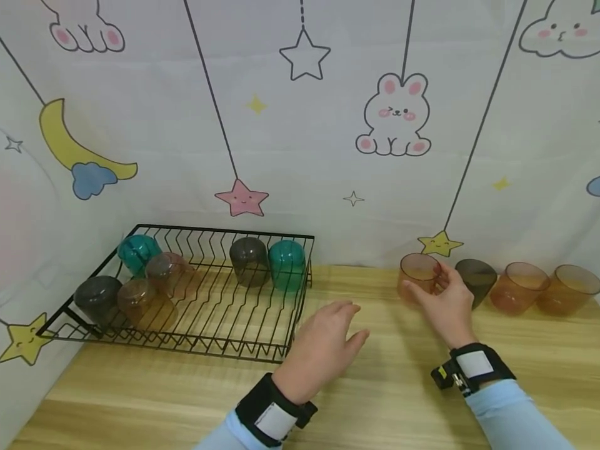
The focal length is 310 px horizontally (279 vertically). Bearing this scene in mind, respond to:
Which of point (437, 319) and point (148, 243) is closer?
point (437, 319)

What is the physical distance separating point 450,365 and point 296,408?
0.241 meters

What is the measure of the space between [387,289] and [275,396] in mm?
374

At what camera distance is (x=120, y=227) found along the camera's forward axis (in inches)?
26.57

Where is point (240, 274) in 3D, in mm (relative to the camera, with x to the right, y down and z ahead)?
(-122, 114, 645)

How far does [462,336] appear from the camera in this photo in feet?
1.446

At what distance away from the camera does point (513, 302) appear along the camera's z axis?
23.21 inches

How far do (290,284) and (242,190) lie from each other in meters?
0.227

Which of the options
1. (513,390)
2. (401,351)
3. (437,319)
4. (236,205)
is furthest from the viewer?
(236,205)

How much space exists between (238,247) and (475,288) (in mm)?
479

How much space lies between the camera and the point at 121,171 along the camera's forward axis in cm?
61.1

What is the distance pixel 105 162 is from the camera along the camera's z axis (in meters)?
0.606

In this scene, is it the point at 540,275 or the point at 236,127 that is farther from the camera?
the point at 540,275

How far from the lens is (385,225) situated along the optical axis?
619 millimetres

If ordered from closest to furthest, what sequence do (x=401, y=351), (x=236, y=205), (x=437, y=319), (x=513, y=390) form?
(x=513, y=390) < (x=437, y=319) < (x=401, y=351) < (x=236, y=205)

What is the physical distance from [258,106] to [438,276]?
455 millimetres

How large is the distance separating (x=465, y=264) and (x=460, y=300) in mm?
136

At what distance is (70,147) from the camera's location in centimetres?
56.6

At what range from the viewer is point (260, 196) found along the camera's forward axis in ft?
1.982

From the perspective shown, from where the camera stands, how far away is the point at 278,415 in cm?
34.1

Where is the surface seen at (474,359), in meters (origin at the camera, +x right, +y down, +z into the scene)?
(0.239, 0.204, 0.406)

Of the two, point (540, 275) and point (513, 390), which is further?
point (540, 275)

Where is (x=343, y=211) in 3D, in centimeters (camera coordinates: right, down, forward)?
(8.8, -3.0, 61.4)
